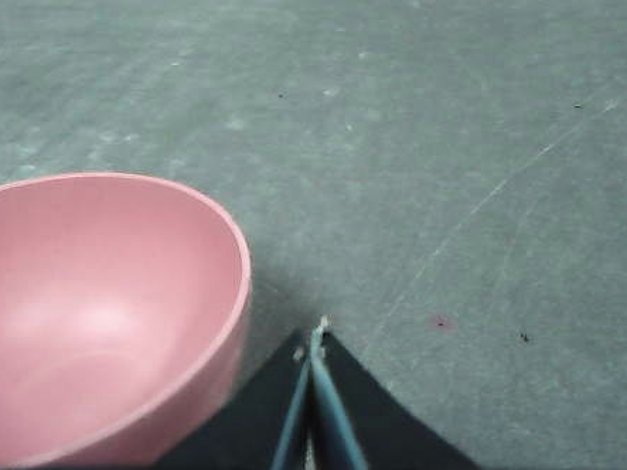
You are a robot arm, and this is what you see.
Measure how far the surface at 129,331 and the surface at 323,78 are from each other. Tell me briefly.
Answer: I'd say 31.0 cm.
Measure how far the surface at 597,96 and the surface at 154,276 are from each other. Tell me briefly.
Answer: I'd say 36.9 cm.
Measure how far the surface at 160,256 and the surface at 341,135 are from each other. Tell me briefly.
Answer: I'd say 20.7 cm.
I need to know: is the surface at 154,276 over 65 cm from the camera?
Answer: No
